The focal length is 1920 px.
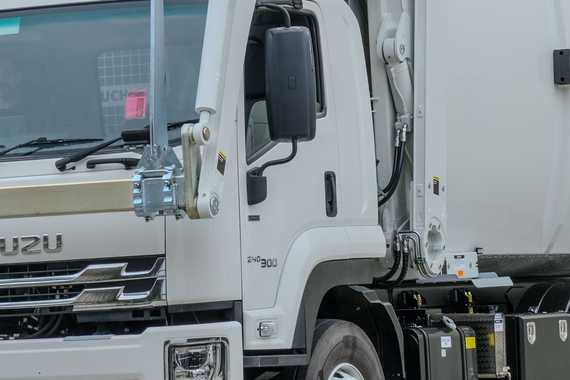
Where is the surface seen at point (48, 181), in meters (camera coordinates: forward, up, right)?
(9.57, 0.04, -1.18)

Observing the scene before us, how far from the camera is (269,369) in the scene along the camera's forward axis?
1007 cm

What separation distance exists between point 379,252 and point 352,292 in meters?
0.29

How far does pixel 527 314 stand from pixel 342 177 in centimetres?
259

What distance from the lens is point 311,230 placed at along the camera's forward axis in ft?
34.0

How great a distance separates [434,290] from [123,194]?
3.54 metres

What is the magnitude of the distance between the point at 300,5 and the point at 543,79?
2867 millimetres

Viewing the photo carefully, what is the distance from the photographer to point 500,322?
1243 cm

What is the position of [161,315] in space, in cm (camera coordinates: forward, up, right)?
(980, -64, -63)

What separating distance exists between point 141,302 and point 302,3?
1900 mm

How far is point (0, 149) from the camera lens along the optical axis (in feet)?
32.4

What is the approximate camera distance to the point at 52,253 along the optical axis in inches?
382

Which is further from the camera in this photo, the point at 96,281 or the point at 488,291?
the point at 488,291

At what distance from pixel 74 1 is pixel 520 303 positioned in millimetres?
4637

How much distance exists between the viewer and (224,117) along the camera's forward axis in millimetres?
9686

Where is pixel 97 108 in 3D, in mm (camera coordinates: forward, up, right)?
(9785, 418, -955)

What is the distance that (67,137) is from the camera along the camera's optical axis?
9762 millimetres

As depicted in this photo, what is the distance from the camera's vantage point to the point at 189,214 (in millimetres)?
9176

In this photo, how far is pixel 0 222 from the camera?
9739mm

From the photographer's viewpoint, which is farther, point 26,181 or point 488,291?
point 488,291
